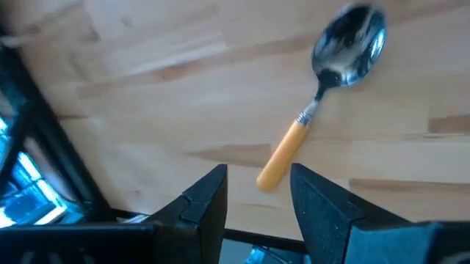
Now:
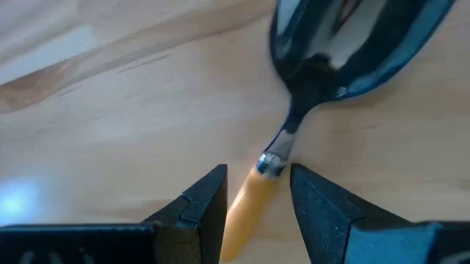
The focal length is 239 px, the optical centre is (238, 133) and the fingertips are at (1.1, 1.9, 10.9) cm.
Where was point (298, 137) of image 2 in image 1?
[320, 105]
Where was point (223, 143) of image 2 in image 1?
[278, 107]
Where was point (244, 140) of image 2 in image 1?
[290, 105]
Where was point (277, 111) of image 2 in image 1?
[311, 90]
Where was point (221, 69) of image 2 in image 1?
[287, 68]
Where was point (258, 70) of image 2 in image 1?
[305, 69]
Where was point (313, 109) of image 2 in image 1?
[328, 90]
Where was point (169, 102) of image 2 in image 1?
[254, 83]
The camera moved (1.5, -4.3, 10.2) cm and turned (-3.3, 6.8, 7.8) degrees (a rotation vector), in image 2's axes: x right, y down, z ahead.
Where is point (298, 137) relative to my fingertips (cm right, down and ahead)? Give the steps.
In image 1: (320, 105)
Lens distortion: small
Without the rotation = (320, 105) rotated by (3.3, -6.8, -7.8) degrees = (285, 83)
Shift in y = 83 - 137 = -54 px
Pixels from centre = 83 - 133 = -50 px
Depth = (focal length * move down - pixels from centre * move ahead) / shift = (239 * (-4.3) - (-50) * 10.2) / (-54) = (-1027.7 - (-510)) / (-54) = -517.7 / (-54) = 9.6 cm
Right of the camera = (x - centre x) * depth / focal length = (298 - 238) * 9.6 / 239 = 2.4 cm
Down from the camera = (y - centre y) * depth / focal length = (137 - 133) * 9.6 / 239 = 0.2 cm
Offset = (right, down, depth) - fingertips = (2.4, 0.2, 9.6) - (1.1, 1.9, 10.9) = (1.3, -1.7, -1.3) cm
Would closing now pinch that exact spot? no
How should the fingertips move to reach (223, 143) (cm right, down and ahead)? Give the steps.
In image 1: (278, 107)
Lens distortion: small
Without the rotation = (278, 107) rotated by (3.3, -6.8, -7.8) degrees = (245, 90)
Shift in y = 90 - 143 = -53 px
Pixels from centre = 90 - 133 = -43 px
Depth = (focal length * move down - pixels from centre * move ahead) / shift = (239 * (-4.3) - (-43) * 10.2) / (-53) = (-1027.7 - (-438.6)) / (-53) = -589.1 / (-53) = 11.1 cm
Right of the camera = (x - centre x) * depth / focal length = (223 - 238) * 11.1 / 239 = -0.7 cm
Down from the camera = (y - centre y) * depth / focal length = (143 - 133) * 11.1 / 239 = 0.5 cm
Offset = (right, down, depth) - fingertips = (-0.7, 0.5, 11.1) - (1.1, 1.9, 10.9) = (-1.8, -1.4, 0.2) cm
Would closing now pinch that exact spot? maybe
